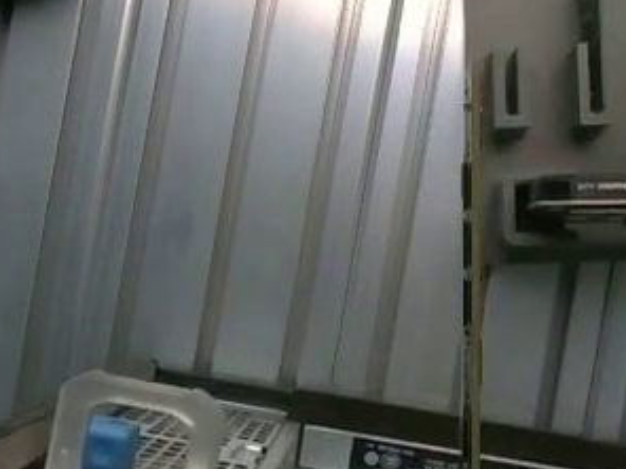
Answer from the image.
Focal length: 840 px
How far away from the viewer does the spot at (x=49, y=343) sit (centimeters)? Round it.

40 cm

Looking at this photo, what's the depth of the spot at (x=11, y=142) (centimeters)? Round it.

40 cm

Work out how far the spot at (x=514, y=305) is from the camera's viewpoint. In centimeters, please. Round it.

37 cm

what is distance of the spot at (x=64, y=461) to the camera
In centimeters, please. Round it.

25 cm

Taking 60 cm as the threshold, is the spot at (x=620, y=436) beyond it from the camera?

no

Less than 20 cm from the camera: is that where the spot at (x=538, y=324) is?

no

